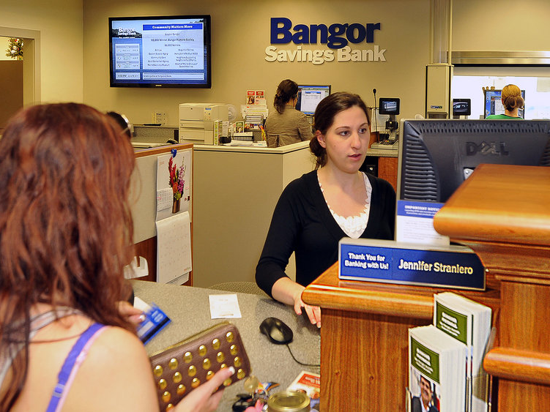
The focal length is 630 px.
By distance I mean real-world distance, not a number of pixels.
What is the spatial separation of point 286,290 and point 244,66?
261 inches

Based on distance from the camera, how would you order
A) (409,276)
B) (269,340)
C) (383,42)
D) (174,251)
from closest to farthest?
(409,276) → (269,340) → (174,251) → (383,42)

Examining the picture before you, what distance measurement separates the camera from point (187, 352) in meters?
1.22

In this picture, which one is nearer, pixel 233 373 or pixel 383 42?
pixel 233 373

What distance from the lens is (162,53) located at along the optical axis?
8.41m

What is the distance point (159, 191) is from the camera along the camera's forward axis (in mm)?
2494

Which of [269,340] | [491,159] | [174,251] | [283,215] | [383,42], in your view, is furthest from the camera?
[383,42]

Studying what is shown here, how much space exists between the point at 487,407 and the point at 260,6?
772 cm

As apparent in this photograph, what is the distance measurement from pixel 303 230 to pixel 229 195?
1666 millimetres

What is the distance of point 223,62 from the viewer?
8.25 meters

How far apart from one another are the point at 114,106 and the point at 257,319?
7660 mm

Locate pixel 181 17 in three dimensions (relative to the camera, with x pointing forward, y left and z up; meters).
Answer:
(8.21, 1.23, 2.47)

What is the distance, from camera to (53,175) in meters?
0.76

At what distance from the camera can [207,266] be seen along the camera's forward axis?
3922mm

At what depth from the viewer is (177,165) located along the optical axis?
8.69 feet

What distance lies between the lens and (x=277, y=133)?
668 centimetres

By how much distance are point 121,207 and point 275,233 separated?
4.54ft

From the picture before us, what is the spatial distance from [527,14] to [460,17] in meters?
0.75

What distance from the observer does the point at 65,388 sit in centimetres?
72

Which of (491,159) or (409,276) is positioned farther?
(491,159)

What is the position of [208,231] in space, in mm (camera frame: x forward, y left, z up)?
(3898, 415, -160)

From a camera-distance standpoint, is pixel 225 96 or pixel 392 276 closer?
pixel 392 276

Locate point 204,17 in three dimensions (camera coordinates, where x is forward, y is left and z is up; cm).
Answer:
(810, 91, 245)
